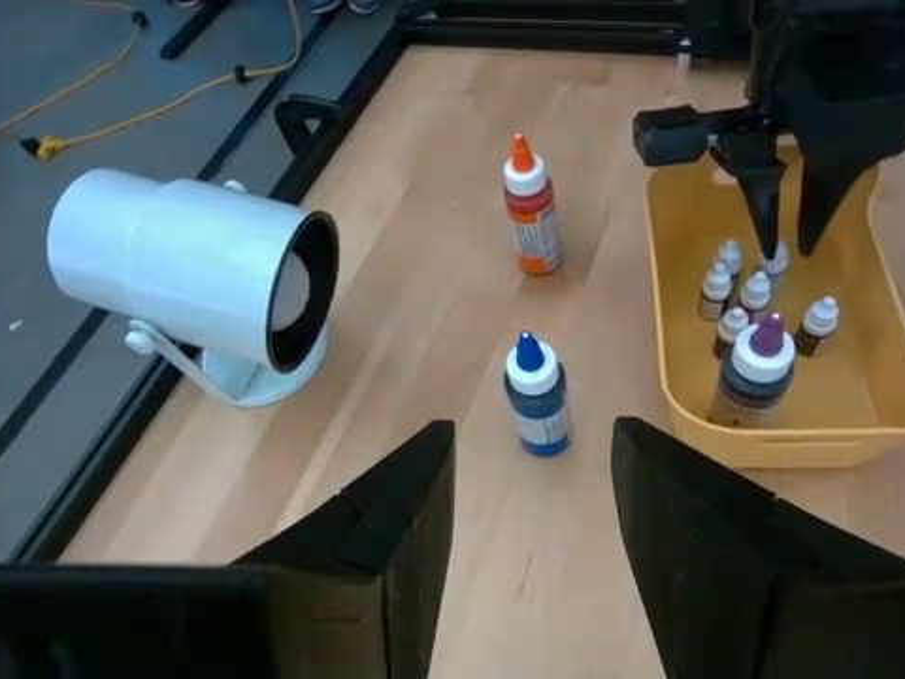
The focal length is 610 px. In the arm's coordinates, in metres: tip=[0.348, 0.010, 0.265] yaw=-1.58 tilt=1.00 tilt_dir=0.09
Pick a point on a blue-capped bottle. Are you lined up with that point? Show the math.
Blue-capped bottle: pixel (534, 376)
Where the gripper would land if lowered straight down: below the image
Gap right in the image ~ -0.002 m
Gap up in the image ~ 0.130 m
Image right, in the arm's axes = (cos(yaw), sin(yaw)) = (cos(-1.58), sin(-1.58)) = (-0.009, -1.000)
Image up, in the arm's axes = (-sin(yaw), cos(yaw)) = (1.000, -0.009)
Move = gap right * image right + gap up * image up = -0.002 * (-0.009, -1.000) + 0.130 * (1.000, -0.009) = (0.130, 0.001) m
Target = tip + move = (0.348, 0.010) + (0.130, 0.001) = (0.478, 0.011) m
Length of the move = sqrt(0.130**2 + 0.001**2) = 0.130 m
Lined up (within 0.02 m)? 0.130 >= 0.02, so no
